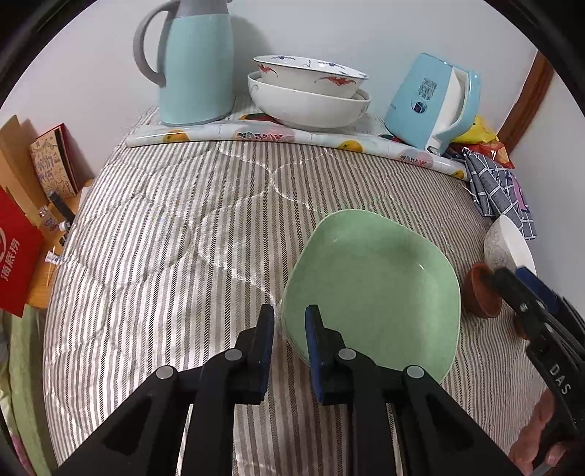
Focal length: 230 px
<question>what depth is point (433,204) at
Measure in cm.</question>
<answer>Roughly 28.0 cm from the viewpoint.</answer>
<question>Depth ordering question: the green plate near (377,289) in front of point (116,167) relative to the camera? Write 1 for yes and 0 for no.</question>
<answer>1</answer>
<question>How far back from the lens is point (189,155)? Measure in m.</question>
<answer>Roughly 0.249 m from the viewpoint.</answer>
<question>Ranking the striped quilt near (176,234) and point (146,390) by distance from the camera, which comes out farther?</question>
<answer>That would be the striped quilt near (176,234).</answer>
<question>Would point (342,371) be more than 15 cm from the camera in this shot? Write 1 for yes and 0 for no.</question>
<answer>0</answer>
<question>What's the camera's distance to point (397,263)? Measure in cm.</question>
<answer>Somewhere near 19.1 cm.</answer>
